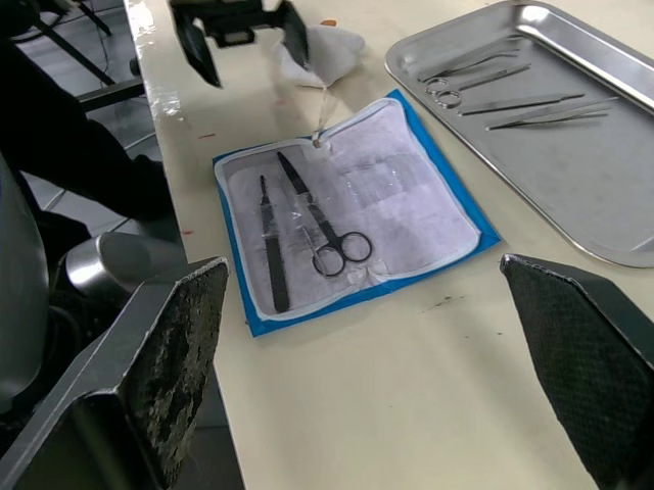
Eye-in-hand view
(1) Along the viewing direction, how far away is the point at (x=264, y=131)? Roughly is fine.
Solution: 0.38 m
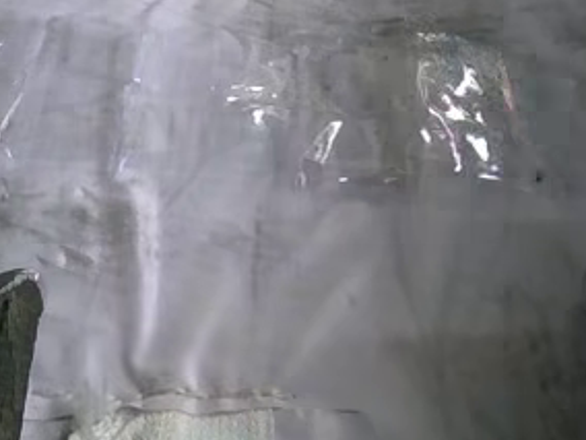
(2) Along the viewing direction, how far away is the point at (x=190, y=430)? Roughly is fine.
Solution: 0.10 m
